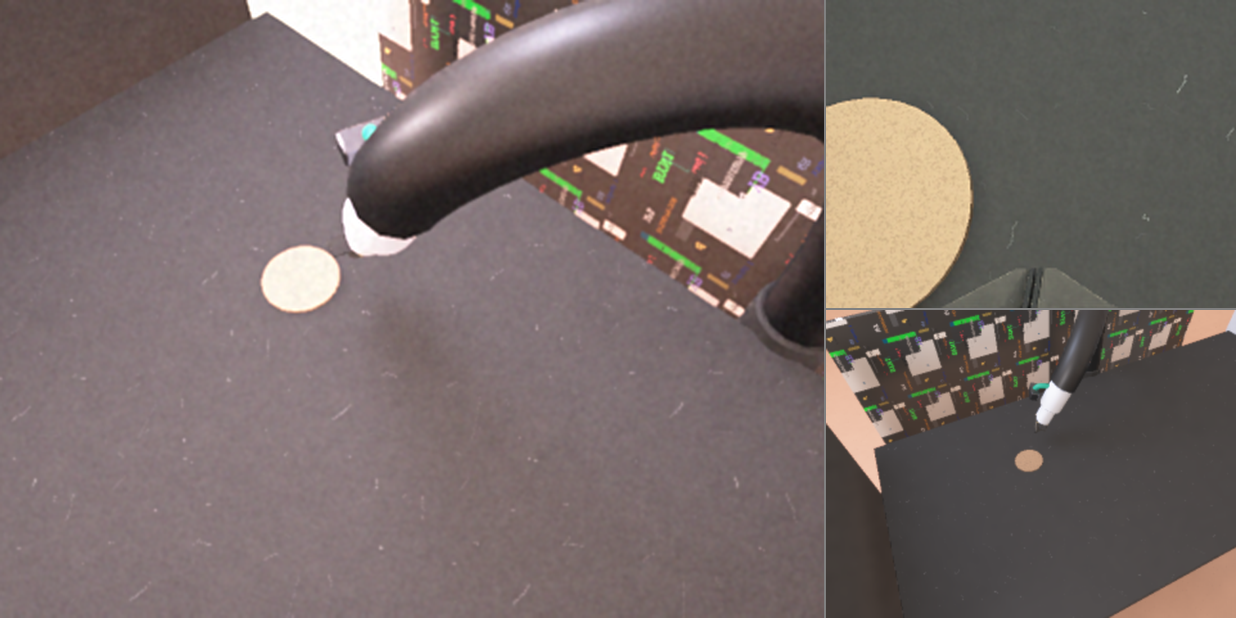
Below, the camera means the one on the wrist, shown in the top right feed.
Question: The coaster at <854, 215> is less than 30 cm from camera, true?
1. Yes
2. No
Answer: 1

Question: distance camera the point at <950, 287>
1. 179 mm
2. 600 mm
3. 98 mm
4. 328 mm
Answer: 1

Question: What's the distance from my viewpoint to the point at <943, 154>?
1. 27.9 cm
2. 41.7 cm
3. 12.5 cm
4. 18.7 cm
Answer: 4

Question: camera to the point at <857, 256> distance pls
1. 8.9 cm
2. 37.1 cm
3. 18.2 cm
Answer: 3

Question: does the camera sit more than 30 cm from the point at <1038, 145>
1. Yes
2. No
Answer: 2

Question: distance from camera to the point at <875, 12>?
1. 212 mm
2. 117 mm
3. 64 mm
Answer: 1

